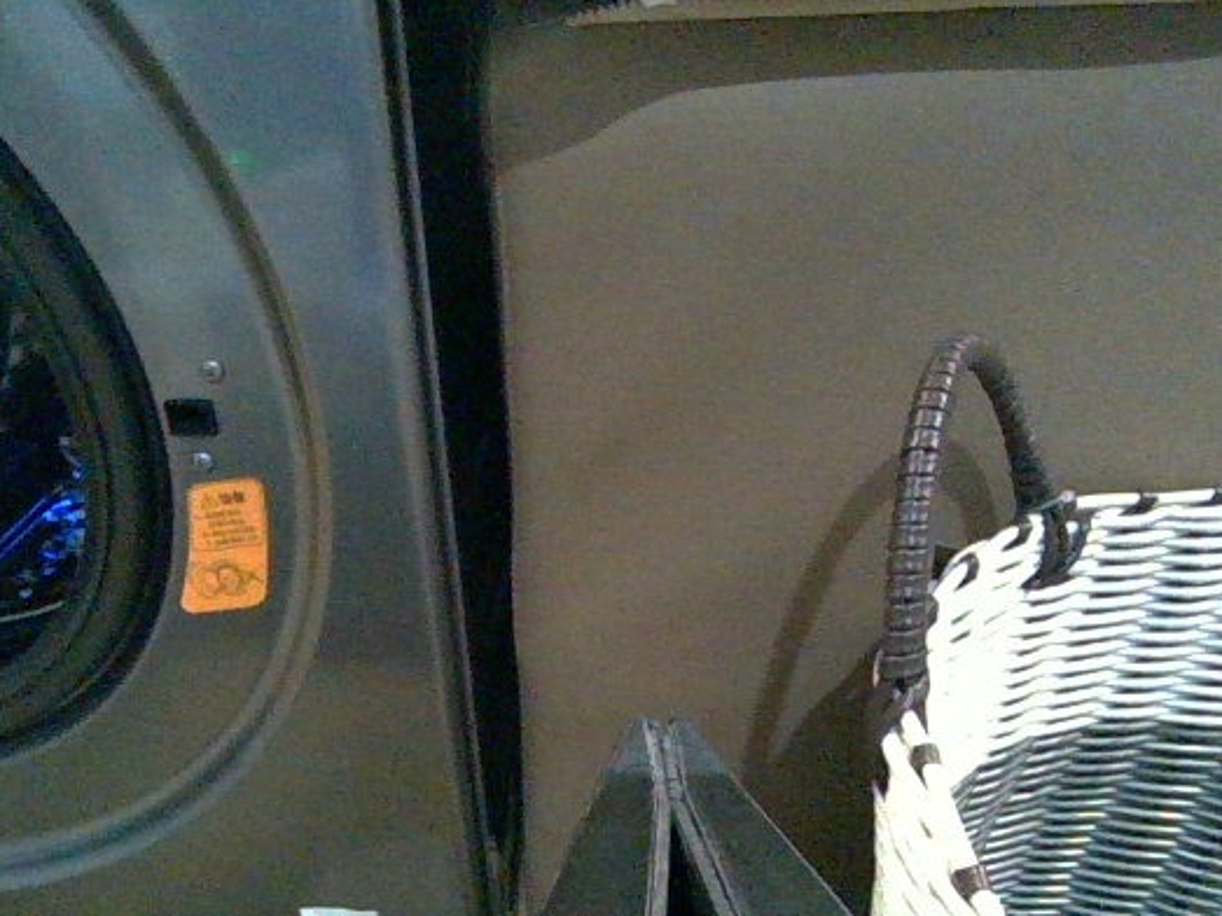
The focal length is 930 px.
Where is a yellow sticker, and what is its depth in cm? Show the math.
Pixel: (223, 547)
Endpoints: (188, 545), (269, 545)
Span in the image = 269 - 188 = 81 px
Actual span ~ 3.4 cm
Distance = focal length * actual span / span in the image = 930 * 3.4 / 81 = 39.0 cm
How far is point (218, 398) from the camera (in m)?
0.344
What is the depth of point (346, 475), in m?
0.357
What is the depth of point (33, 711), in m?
0.434
